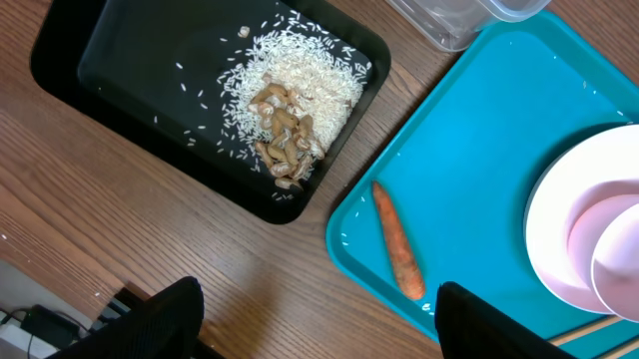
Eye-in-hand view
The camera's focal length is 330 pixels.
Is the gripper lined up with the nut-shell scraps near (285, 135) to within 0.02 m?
No.

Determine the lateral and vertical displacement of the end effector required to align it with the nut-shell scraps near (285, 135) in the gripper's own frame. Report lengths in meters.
0.033 m to the left / 0.024 m down.

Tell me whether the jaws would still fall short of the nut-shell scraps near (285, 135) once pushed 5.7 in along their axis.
Yes.

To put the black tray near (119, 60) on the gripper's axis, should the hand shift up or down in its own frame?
Up.

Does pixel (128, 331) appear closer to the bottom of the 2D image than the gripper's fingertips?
Yes.

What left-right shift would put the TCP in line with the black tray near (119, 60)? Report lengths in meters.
0.194 m to the left.

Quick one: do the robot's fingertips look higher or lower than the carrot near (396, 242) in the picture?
Lower.

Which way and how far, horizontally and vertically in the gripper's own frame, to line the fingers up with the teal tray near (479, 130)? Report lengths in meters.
0.154 m to the right / 0.022 m down.

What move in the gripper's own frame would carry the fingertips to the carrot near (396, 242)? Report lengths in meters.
0.074 m to the right / 0.120 m down / 0.184 m forward.

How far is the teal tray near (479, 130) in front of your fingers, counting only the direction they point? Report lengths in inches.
Roughly 9.1 in.

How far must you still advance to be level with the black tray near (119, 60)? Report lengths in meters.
Roughly 0.258 m.

